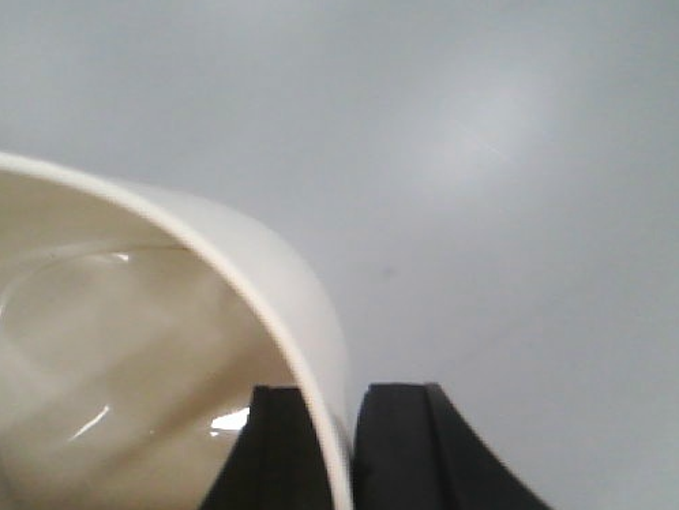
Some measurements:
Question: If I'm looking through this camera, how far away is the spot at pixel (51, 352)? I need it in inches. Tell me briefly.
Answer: 6.4 inches or so.

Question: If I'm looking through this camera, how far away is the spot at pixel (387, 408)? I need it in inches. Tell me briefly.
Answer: 4.1 inches or so.

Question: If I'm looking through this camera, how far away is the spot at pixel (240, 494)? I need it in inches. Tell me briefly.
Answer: 3.4 inches or so.

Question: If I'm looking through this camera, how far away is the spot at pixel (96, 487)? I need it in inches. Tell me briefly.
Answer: 6.4 inches or so.

